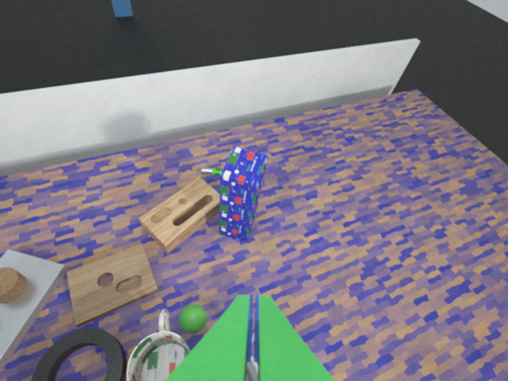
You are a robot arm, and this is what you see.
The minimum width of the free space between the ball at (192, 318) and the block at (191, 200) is 11.1 centimeters.
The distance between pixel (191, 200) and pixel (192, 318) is 22.4 centimeters.
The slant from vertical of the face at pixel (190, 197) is 89°.
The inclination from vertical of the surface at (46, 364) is 90°.
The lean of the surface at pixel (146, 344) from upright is 1°.
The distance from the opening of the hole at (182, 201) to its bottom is 0.8 centimeters.
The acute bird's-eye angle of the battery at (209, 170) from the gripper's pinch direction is 1°.
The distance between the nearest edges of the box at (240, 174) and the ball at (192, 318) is 14.2 centimeters.
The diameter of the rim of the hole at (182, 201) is 1.5 centimeters.
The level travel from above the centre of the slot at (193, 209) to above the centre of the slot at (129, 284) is 16.8 centimeters.
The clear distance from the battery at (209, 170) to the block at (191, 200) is 3.3 centimeters.
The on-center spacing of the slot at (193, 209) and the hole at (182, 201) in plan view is 2.9 centimeters.
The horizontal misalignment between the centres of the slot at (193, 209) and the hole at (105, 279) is 18.8 centimeters.
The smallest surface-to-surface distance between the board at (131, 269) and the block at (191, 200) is 2.1 centimeters.
